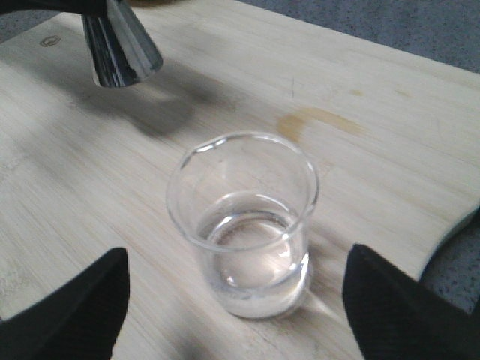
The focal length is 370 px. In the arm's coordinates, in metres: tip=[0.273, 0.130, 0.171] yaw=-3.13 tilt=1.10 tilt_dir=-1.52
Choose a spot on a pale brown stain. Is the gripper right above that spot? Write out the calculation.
Pale brown stain: pixel (290, 125)
Spot straight below the gripper: (254, 319)
Gap right in the image ≈ 0.027 m
Gap up in the image ≈ 0.114 m
Image right, in the arm's axes = (cos(yaw), sin(yaw)) = (cos(-3.13), sin(-3.13)) = (-1.000, -0.012)
Image up, in the arm's axes = (-sin(yaw), cos(yaw)) = (0.012, -1.000)
Move = gap right * image right + gap up * image up = 0.027 * (-1.000, -0.012) + 0.114 * (0.012, -1.000) = (-0.026, -0.114) m
Goal = tip + move = (0.273, 0.130) + (-0.026, -0.114) = (0.247, 0.016) m
Length of the move = sqrt((-0.026)^2 + (-0.114)^2) = 0.117 m
Lined up (within 0.02 m)? 0.117 >= 0.02, so no
